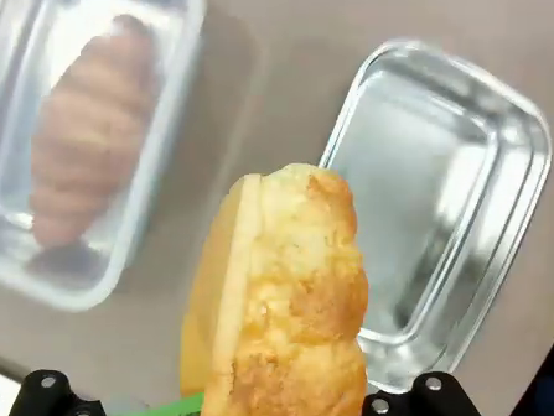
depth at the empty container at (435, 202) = 28.7cm
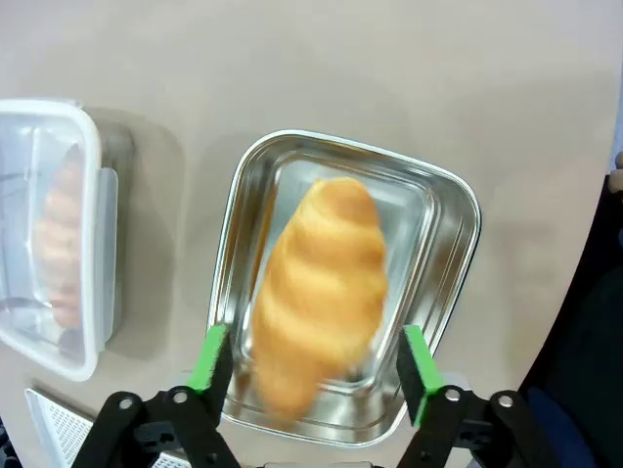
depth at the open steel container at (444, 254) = 19.5cm
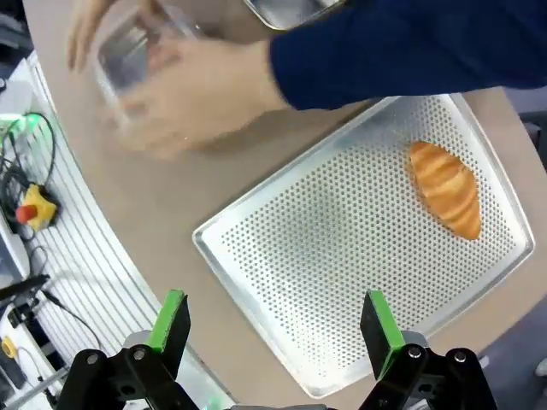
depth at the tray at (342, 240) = 38.7cm
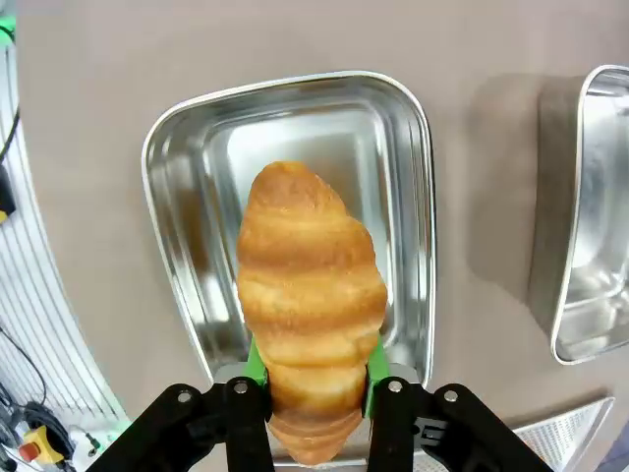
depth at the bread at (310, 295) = 10.1cm
